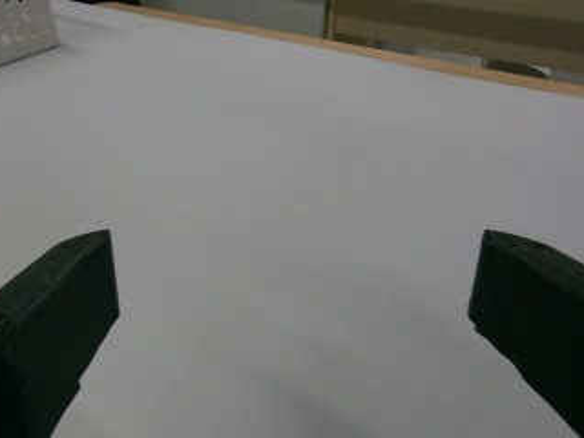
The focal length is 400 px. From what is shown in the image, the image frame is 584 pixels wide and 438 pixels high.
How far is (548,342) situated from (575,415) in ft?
0.040

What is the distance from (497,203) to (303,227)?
115 mm

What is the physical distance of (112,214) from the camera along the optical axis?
0.703 feet

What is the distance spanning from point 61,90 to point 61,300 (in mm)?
338

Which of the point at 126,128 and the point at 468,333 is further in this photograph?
the point at 126,128

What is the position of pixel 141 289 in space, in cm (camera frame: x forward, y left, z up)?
(17.7, 6.9, -3.2)

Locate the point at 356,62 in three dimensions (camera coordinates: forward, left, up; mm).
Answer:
(404, -64, 156)

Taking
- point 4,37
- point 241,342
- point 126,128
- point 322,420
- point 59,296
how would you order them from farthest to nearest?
point 4,37
point 126,128
point 241,342
point 322,420
point 59,296

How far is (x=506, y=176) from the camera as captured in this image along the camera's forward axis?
0.261 m

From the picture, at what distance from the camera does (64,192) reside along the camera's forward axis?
227 mm

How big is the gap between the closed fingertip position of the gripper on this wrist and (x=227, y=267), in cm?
8.5

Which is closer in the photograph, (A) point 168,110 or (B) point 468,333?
(B) point 468,333

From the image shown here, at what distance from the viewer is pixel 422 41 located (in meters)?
1.361

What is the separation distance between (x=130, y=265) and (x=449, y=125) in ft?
0.822

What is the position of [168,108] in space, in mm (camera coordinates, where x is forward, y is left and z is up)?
(314, 100, 90)

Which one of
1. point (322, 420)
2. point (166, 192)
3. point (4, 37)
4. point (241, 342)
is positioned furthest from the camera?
point (4, 37)

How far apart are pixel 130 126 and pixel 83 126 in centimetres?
3.6

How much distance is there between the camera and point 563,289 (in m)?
0.075

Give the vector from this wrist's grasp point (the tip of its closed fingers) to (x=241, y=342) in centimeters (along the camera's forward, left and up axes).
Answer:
(4.8, 1.9, -4.4)

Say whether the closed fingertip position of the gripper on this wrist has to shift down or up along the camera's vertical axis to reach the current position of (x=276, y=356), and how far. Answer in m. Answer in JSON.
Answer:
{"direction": "down", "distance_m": 0.048}

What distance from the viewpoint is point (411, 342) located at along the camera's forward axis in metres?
0.166

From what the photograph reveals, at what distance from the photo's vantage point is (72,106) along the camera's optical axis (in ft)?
1.017

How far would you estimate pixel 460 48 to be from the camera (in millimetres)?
1323

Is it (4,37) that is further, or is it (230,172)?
(4,37)

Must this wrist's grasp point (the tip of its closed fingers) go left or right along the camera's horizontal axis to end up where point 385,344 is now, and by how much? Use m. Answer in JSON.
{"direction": "right", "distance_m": 0.039}

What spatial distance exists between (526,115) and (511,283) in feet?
0.964

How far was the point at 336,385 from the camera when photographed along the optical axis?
15.0cm
